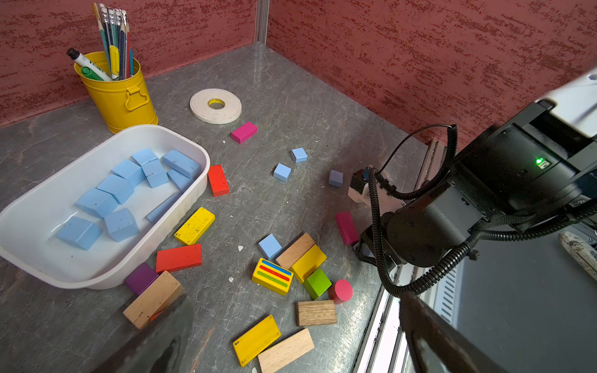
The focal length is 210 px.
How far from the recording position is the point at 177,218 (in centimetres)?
33.5

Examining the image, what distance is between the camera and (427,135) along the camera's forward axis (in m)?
0.697

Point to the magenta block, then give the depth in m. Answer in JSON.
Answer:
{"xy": [346, 227], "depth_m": 0.410}

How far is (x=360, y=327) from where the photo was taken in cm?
33.2

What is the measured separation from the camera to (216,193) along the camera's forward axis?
0.396 m

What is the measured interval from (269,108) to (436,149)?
21.03 inches

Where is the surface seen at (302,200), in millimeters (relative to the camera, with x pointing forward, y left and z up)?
(440, -12, -32)

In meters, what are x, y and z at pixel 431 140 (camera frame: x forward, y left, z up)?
(0.699, -0.450, 0.139)

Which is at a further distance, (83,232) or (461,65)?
(461,65)

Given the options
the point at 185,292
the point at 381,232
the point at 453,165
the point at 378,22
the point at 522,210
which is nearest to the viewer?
the point at 522,210

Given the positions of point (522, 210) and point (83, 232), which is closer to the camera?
point (522, 210)

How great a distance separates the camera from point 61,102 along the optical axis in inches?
17.53

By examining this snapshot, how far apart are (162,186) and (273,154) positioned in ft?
0.757

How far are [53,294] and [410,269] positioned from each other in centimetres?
55.9

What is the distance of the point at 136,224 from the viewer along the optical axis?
33.1 centimetres

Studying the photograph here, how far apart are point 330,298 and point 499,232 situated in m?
0.236

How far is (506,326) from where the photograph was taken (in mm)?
387

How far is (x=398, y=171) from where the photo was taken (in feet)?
1.859
